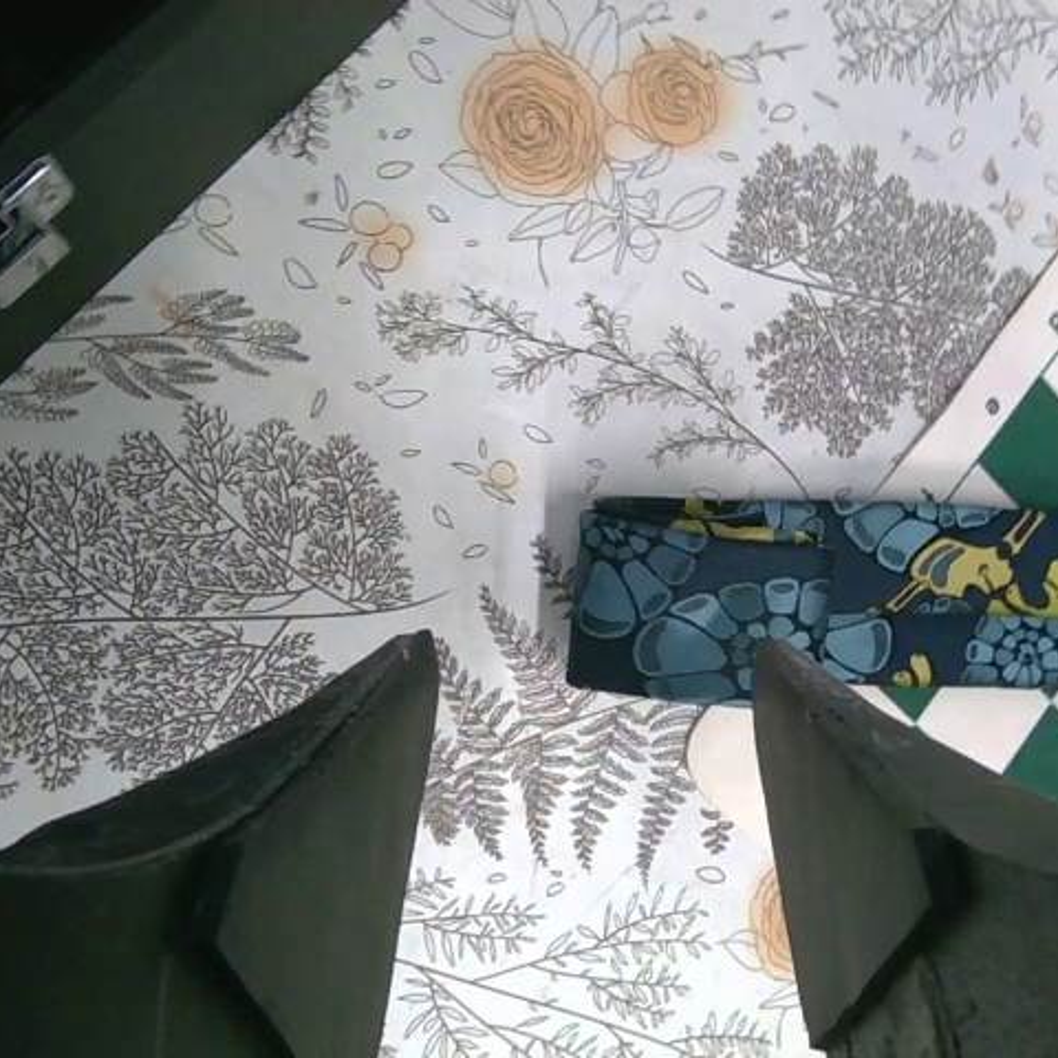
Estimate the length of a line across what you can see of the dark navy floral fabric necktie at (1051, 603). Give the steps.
Physical size ~ 5.6 cm
Edges: (1050, 689), (1054, 513)
Apparent size = sqrt((1054 - 1050)**2 + (689 - 513)**2) = 176 px
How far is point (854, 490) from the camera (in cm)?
28.2
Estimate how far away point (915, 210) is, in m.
0.285
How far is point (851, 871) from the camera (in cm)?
9.1
